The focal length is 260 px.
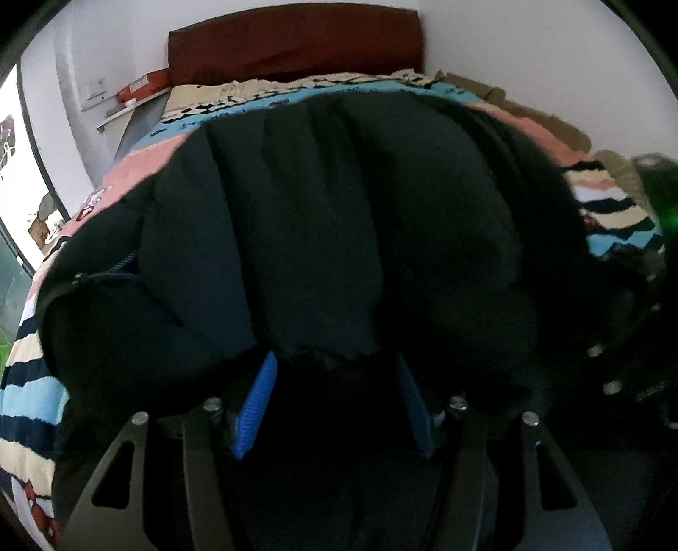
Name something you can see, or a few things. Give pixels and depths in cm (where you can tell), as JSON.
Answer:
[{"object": "headboard", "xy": [296, 42]}, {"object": "black padded jacket", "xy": [339, 220], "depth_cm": 11.7}]

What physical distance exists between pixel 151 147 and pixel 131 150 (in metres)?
0.201

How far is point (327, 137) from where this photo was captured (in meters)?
0.116

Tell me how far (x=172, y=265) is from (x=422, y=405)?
0.401ft

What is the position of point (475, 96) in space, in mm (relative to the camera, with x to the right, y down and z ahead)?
(626, -844, 808)

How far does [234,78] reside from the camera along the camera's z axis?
0.983 meters

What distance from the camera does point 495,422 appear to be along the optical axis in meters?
0.063

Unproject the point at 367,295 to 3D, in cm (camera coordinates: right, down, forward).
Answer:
(1.5, 0.4, 12.0)

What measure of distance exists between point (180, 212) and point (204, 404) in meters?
0.092

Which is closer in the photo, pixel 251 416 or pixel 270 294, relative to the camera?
pixel 251 416

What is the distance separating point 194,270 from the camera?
0.111 m

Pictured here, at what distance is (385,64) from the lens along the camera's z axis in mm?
1085

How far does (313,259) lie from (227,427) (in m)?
0.079

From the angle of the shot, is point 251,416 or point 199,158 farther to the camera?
point 199,158

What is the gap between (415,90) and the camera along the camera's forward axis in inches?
34.77

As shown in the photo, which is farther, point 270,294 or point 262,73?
point 262,73

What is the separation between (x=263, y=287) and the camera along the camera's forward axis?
11.8cm

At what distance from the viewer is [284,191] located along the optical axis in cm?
11.6
